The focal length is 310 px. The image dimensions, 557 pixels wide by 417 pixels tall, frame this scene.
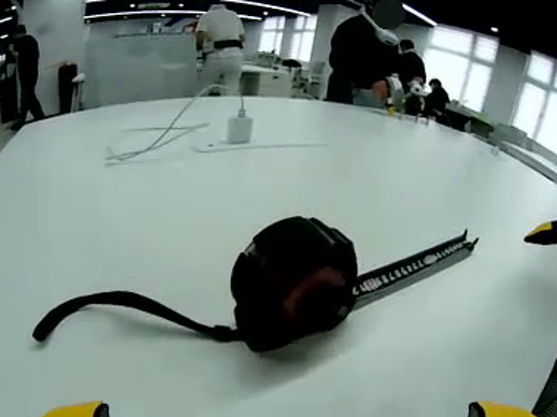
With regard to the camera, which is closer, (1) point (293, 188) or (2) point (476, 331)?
(2) point (476, 331)

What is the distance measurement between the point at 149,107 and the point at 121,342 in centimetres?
84.2

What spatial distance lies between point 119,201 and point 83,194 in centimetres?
6.9

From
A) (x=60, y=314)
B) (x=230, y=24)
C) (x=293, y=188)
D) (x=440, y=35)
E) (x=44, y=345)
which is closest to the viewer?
(x=44, y=345)

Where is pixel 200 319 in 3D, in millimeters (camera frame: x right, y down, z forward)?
(-60, 81, 219)

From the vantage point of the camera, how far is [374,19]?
4.557 feet

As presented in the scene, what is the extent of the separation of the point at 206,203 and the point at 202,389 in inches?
9.65

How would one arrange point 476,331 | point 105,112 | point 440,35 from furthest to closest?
point 440,35
point 105,112
point 476,331

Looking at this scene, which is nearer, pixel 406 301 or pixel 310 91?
pixel 406 301

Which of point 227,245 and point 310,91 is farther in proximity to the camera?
point 310,91

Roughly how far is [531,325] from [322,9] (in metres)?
6.934

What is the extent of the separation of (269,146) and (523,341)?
536 millimetres

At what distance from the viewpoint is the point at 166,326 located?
0.207 m

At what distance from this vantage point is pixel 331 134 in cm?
79.3

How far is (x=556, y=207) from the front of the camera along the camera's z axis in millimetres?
757

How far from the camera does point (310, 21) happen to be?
19.193ft

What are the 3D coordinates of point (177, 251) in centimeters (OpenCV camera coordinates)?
(-9.8, 3.9, 28.7)

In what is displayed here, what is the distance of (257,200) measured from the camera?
1.313 ft

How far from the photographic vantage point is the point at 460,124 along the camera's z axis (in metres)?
1.953

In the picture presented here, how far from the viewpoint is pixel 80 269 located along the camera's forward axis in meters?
0.245

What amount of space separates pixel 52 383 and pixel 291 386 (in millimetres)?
168

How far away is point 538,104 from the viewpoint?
3572mm

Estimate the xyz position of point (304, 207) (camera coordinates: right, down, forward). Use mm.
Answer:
(34, -1, 400)
